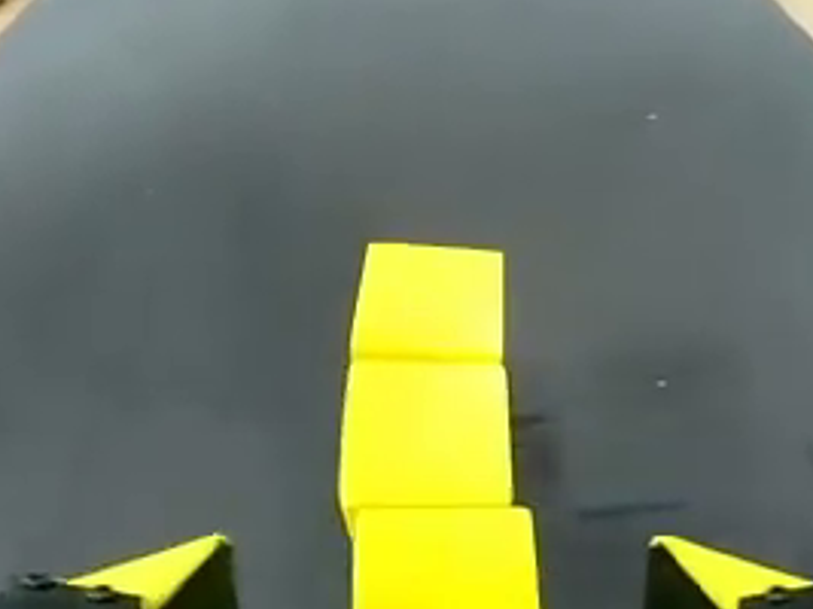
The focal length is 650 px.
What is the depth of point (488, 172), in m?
0.299
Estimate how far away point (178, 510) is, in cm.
19.1
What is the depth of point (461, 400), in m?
0.120
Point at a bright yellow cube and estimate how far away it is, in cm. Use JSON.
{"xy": [427, 424], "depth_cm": 11.7}
